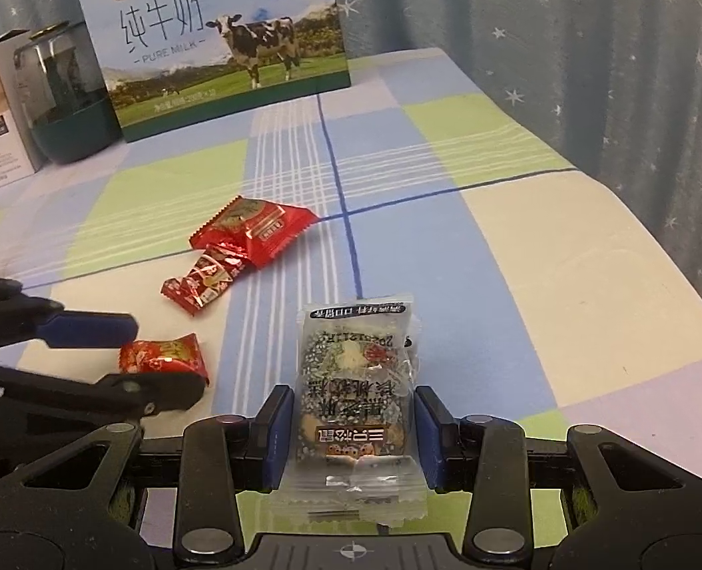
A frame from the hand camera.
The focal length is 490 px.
Say whether pixel (x=446, y=563) is located less than 0.03 m from the camera that shot this. No.
which is deeper pixel (x=479, y=260) or pixel (x=26, y=136)
Use a full sentence. Comparing pixel (x=479, y=260) with pixel (x=26, y=136), the object at greater depth is pixel (x=26, y=136).
In this picture, how far from the camera is pixel (x=294, y=167)? Use a full sentence. Pixel (x=294, y=167) is at a depth of 0.383 m.
